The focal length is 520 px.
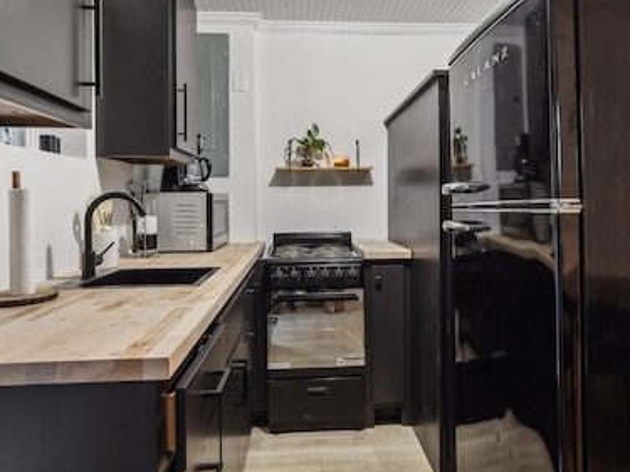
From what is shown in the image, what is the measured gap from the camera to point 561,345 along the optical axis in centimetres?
108

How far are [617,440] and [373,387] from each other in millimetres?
1853

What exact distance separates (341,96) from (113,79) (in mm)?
1870

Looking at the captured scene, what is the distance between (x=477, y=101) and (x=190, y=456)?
44.8 inches

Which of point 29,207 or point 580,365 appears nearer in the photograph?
point 580,365

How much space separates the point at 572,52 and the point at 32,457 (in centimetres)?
126

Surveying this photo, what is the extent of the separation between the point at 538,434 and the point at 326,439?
1.77 metres

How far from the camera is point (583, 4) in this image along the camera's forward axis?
103cm

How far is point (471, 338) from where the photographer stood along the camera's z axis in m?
1.60

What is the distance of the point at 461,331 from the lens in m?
1.71

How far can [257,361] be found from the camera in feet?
9.37

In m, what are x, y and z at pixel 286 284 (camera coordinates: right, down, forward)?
(-0.15, 0.26, 2.82)

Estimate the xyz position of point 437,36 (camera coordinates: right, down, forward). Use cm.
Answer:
(89, -146, 365)

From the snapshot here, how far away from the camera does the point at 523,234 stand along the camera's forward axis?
1.19 metres

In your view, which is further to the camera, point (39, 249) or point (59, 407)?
point (39, 249)

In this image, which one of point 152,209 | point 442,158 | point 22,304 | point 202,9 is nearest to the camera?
point 22,304

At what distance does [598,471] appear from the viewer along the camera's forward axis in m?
1.09

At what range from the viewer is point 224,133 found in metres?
3.40

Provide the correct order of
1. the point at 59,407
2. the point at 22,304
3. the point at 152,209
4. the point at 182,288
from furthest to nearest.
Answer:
the point at 152,209, the point at 182,288, the point at 22,304, the point at 59,407

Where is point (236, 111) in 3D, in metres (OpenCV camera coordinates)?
(-0.54, -0.85, 3.51)

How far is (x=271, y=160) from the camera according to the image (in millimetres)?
3653

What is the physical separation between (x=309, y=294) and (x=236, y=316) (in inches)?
39.0

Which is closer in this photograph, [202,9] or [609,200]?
[609,200]
